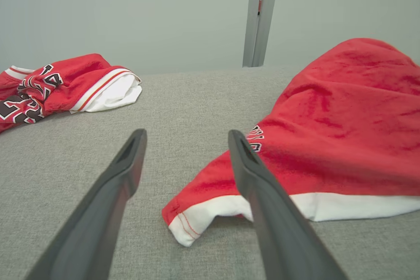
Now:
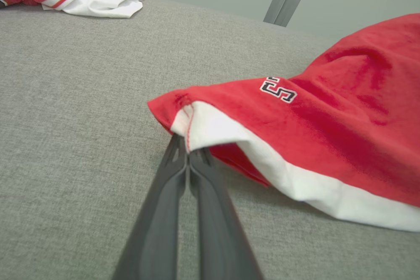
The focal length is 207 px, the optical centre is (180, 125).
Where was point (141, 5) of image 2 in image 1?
[140, 88]
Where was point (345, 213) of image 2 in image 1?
[323, 216]
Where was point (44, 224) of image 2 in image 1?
[114, 272]
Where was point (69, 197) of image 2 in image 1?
[126, 250]
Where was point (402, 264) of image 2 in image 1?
[387, 243]
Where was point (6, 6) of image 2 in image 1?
[43, 118]
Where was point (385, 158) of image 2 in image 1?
[340, 165]
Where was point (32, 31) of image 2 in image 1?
[68, 133]
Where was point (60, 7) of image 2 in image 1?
[84, 109]
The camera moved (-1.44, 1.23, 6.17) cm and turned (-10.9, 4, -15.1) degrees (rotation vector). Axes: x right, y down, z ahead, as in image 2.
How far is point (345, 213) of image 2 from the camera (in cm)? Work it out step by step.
Same point in image 1: (323, 216)
Lens distortion: too large to triangulate
Estimated depth ≈ 12.8 cm
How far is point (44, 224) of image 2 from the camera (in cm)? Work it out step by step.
Same point in image 1: (114, 272)
Lens distortion: too large to triangulate
Estimated depth ≈ 10.5 cm
